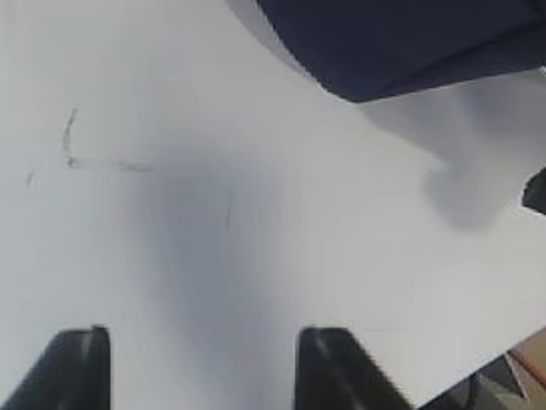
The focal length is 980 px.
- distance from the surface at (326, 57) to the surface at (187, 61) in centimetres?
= 5.3
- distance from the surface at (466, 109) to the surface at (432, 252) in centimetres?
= 5.9
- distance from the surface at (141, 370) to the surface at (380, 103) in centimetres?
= 13.9
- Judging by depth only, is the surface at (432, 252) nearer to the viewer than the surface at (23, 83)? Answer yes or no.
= no
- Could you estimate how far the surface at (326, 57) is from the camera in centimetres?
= 35.6
